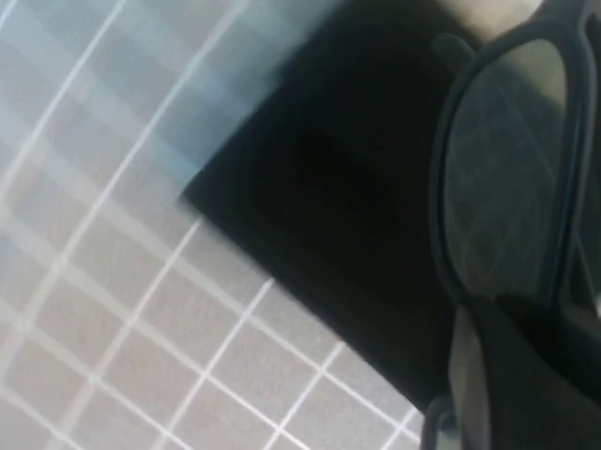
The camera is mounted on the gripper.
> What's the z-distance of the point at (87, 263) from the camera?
Close to 30.8 centimeters.
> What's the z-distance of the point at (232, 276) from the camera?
Close to 29.6 centimeters.
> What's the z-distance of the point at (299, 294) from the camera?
Close to 28.8 centimeters.
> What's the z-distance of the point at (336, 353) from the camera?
Close to 29.2 centimeters.
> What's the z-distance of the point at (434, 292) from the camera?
Close to 26.9 centimeters.
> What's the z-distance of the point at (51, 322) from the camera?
Close to 31.5 centimeters.
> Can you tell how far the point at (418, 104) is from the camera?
It's about 26.2 centimeters away.
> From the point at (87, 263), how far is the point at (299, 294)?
The distance is about 11.7 centimeters.
